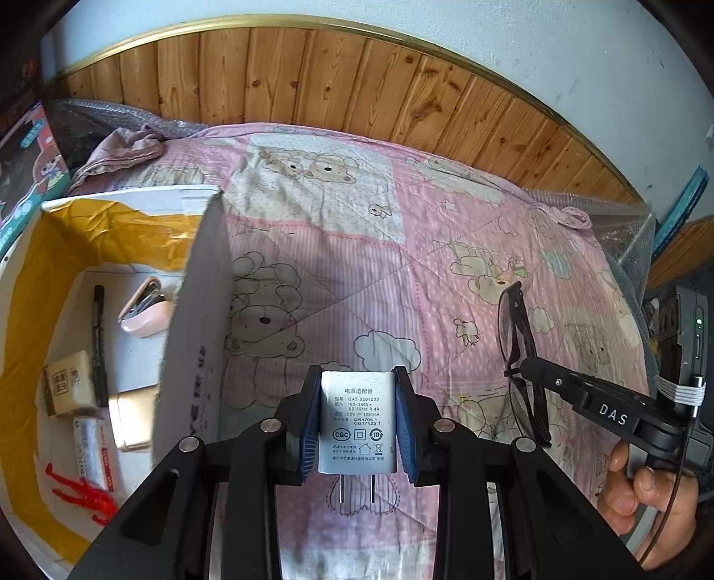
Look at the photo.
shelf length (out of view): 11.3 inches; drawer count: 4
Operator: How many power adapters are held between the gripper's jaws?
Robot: There is one power adapter between the jaws.
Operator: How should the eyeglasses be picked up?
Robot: Gently by the frame, without touching the lenses.
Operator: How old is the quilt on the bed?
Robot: The photo can't show how old the quilt is.
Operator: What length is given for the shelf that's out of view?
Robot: The shelf's length is given as 11.3 inches.
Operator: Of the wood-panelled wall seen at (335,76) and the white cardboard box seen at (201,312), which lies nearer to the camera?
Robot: the white cardboard box
